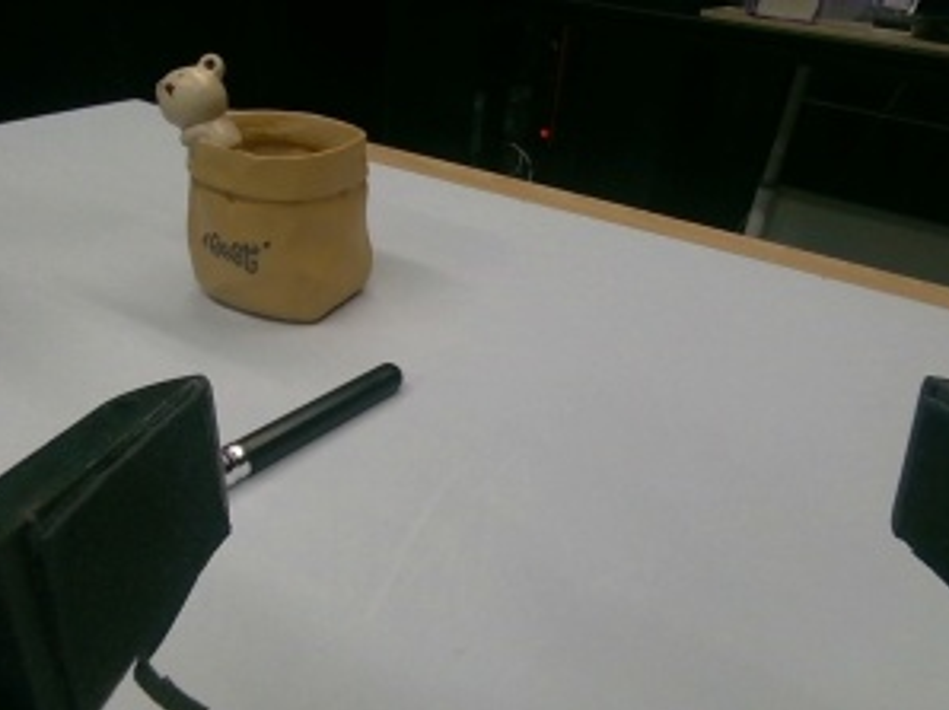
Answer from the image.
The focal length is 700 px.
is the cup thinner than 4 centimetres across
No.
